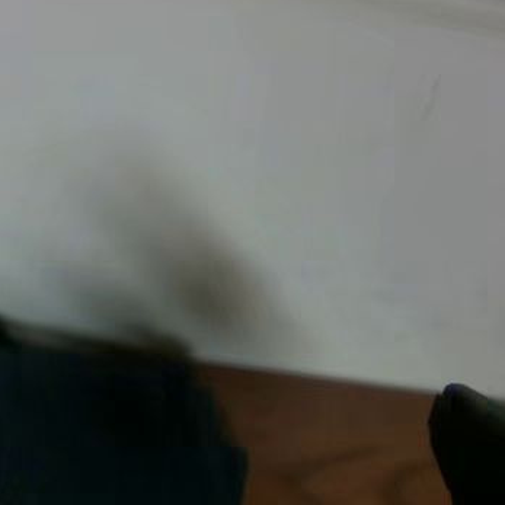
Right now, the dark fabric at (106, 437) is 25 centimetres from the gripper tips.
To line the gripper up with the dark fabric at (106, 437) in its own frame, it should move 7 centimetres to the left and 18 centimetres down.
